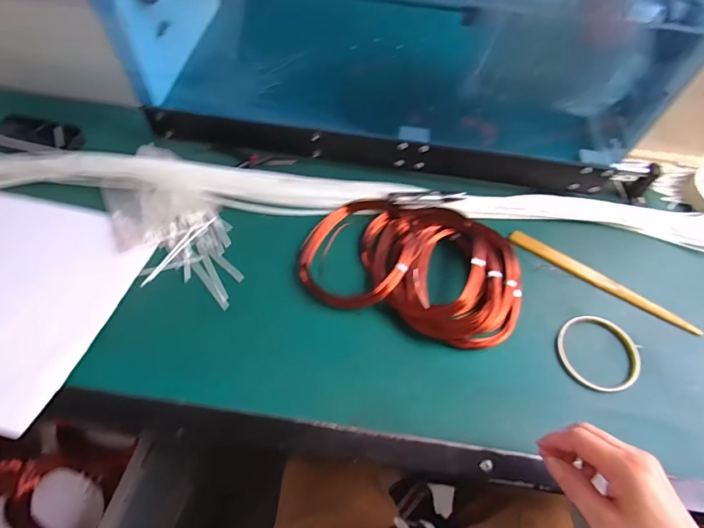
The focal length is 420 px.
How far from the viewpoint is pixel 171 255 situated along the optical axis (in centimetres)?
48.9

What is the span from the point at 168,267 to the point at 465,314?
0.339 m

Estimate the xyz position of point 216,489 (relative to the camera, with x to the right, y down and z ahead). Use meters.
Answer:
(-0.323, 0.537, 0.983)

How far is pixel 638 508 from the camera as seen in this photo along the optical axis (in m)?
0.271

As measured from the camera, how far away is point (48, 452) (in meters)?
0.684

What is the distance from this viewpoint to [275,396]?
17.89 inches

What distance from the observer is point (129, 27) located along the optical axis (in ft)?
1.777

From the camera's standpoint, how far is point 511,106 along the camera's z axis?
66.0cm

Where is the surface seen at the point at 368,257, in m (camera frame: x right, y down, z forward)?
(0.019, -0.008, 0.494)

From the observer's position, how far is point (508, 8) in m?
0.470

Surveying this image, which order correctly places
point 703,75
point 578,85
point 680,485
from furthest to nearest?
1. point 578,85
2. point 703,75
3. point 680,485

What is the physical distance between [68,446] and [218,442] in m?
0.386

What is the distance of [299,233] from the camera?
50.9 centimetres

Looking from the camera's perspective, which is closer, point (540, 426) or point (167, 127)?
point (540, 426)

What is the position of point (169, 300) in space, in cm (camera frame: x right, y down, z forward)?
(-19.8, 4.0, 45.2)

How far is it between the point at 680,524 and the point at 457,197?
385 millimetres

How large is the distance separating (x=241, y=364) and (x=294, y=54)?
0.486 m

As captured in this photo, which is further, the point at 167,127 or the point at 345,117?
the point at 345,117

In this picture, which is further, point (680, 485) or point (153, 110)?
point (153, 110)

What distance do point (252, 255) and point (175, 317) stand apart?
11.1cm

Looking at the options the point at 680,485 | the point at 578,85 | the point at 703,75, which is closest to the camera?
the point at 680,485

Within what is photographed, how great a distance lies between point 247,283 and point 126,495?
37.8 cm

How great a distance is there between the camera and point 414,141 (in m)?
0.525
